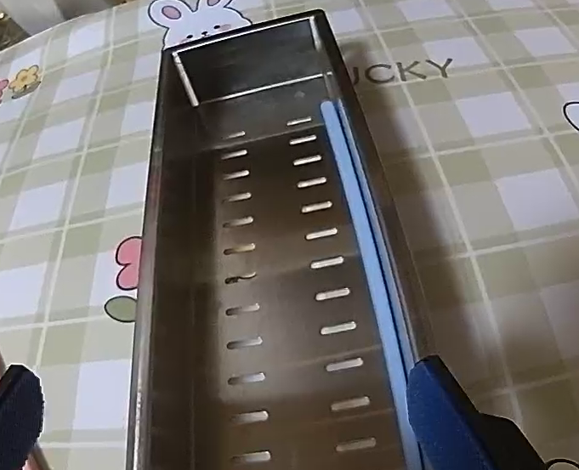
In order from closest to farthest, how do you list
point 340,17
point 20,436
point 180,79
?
point 20,436 → point 180,79 → point 340,17

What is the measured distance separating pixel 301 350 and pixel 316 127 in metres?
0.128

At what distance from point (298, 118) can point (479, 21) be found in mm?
152

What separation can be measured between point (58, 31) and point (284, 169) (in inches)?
11.47

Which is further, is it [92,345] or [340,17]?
[340,17]

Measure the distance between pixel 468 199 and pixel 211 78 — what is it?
0.165 m

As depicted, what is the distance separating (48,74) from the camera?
0.386 metres

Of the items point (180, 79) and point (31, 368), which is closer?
point (31, 368)

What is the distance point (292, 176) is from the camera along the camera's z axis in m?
0.260

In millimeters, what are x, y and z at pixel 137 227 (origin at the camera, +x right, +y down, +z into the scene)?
(-77, -4, 259)

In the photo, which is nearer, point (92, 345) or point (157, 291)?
point (157, 291)

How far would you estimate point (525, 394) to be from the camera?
17.3cm

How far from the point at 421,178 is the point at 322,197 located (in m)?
0.048

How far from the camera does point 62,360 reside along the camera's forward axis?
216 mm

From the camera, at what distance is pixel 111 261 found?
9.74 inches

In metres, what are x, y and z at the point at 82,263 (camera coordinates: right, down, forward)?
(-0.104, 0.015, 0.250)

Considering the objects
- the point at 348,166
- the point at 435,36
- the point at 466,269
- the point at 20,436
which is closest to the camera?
the point at 20,436

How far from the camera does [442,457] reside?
9.3 centimetres

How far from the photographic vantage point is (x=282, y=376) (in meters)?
0.196

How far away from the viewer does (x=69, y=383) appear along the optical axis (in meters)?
0.208

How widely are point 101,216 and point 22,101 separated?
17.8 cm

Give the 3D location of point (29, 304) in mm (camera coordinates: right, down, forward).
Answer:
(-130, 36, 240)

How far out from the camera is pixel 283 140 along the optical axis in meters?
0.278
